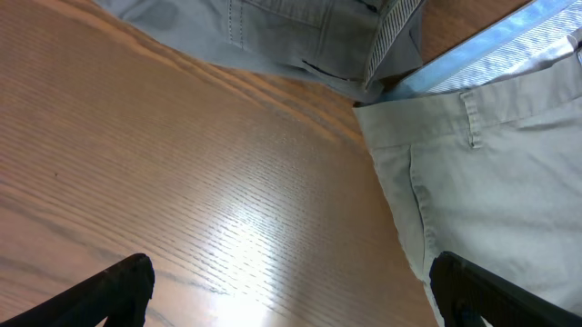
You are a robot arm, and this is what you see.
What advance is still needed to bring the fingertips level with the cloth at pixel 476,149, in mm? 179 millimeters
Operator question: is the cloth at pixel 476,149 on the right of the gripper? yep
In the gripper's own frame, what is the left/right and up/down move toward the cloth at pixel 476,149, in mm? right: 169 millimeters, then down: 35 millimeters
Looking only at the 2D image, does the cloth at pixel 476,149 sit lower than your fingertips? nope
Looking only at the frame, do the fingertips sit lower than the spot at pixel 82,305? nope
